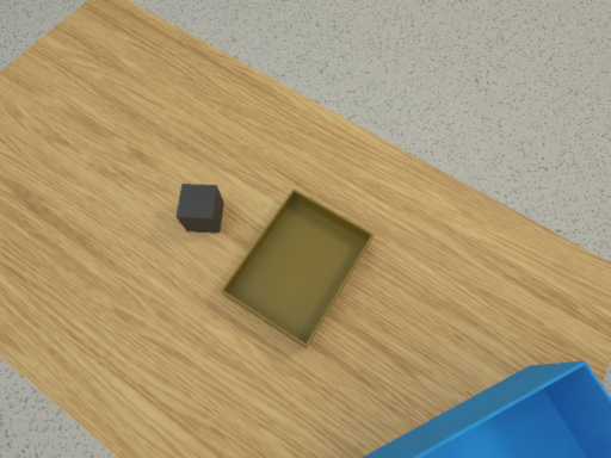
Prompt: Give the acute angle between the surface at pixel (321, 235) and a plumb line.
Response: About 90 degrees

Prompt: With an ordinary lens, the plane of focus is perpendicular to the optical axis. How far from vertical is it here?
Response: About 68 degrees

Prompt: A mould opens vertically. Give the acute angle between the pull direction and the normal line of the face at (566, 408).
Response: About 90 degrees

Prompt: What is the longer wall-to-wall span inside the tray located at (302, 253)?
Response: About 116 millimetres

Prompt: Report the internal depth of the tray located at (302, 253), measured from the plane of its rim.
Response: About 19 millimetres

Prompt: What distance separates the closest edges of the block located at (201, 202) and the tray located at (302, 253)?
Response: About 41 millimetres

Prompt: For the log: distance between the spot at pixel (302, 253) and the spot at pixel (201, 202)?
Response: About 106 millimetres

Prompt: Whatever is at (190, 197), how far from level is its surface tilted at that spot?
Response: About 0 degrees

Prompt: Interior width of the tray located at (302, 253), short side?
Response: About 86 millimetres

